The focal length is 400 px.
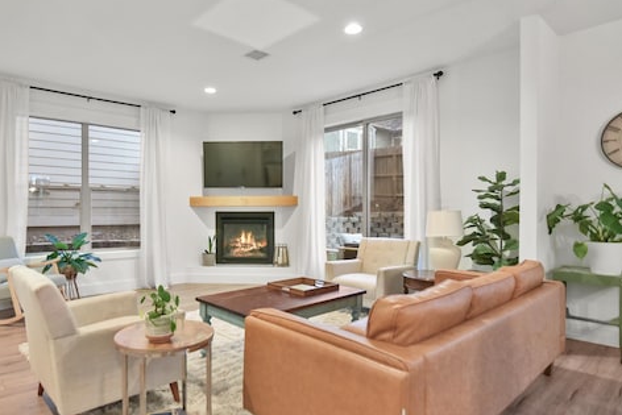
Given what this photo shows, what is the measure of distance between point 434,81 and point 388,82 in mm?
641

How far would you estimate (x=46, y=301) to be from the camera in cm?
182

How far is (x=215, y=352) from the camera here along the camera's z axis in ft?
10.5

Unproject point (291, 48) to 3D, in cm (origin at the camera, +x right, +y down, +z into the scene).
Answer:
(-20, -158, 403)

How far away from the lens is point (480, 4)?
3289 millimetres

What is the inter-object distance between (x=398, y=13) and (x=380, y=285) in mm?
2365

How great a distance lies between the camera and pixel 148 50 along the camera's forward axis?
3.94 metres

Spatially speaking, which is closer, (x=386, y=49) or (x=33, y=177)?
(x=386, y=49)

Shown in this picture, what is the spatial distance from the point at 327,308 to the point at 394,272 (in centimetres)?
108

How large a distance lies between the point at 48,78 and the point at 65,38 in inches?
54.8

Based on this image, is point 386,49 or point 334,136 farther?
point 334,136

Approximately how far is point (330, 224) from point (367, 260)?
5.01ft

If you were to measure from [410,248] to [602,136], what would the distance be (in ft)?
6.46

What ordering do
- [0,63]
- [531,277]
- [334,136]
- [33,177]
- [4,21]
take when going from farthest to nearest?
[334,136]
[33,177]
[0,63]
[4,21]
[531,277]

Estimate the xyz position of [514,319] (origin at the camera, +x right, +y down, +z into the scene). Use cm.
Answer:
(100, 55, 210)

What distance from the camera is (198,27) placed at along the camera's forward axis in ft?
11.4

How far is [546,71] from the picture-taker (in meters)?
3.67

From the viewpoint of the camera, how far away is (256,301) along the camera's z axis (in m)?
3.09

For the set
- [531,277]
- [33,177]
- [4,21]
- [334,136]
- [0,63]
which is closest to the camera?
[531,277]

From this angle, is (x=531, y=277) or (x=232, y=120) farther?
(x=232, y=120)

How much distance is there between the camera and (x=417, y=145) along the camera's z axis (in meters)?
4.86

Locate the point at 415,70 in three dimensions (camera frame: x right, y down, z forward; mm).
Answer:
(1179, -1568, 4791)

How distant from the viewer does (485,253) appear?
3846mm
